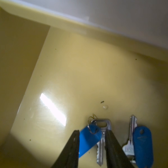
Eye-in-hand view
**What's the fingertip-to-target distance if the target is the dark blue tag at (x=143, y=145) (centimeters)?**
6.7cm.

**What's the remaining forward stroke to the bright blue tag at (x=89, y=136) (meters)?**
0.008m.

